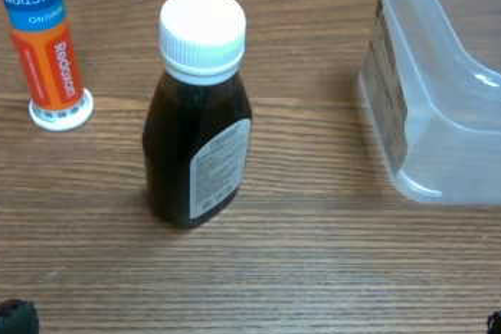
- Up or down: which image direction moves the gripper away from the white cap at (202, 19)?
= down
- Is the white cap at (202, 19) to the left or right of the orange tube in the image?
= right
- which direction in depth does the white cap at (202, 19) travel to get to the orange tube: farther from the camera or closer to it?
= farther
